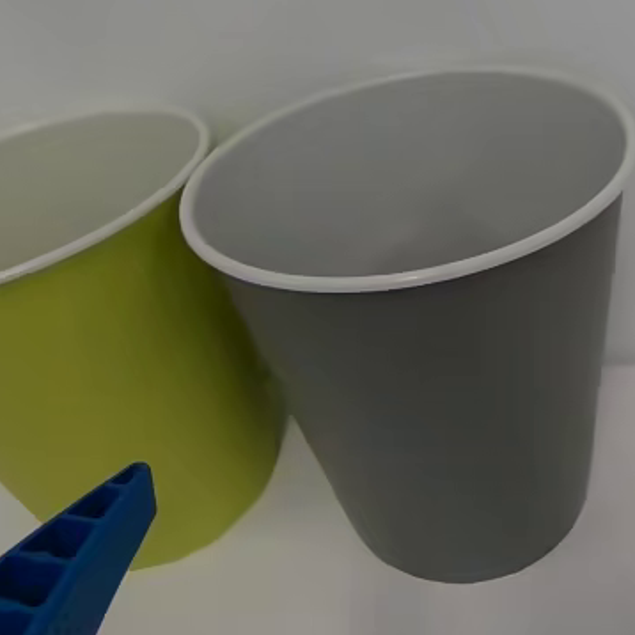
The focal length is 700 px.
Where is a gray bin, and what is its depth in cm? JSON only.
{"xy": [453, 415], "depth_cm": 29.7}
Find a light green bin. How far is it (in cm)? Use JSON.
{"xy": [116, 382], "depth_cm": 34.0}
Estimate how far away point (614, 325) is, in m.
0.50
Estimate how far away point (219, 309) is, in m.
0.39
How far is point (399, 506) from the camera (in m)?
0.35
